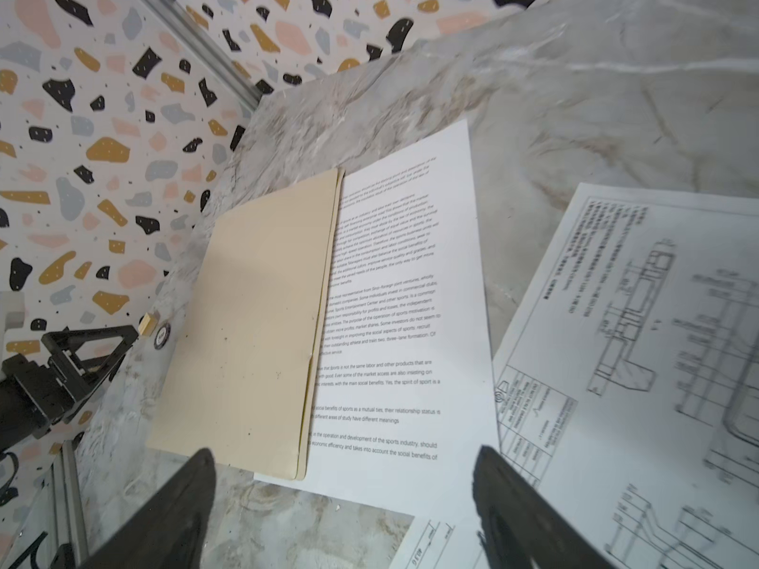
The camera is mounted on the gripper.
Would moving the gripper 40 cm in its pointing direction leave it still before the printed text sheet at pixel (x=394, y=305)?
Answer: no
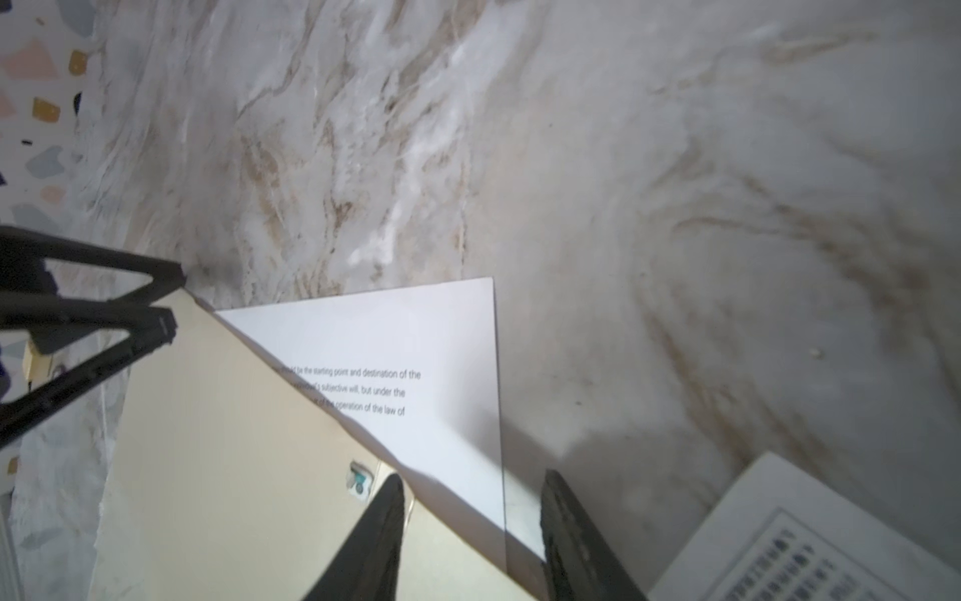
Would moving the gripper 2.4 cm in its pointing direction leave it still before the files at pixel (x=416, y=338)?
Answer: yes
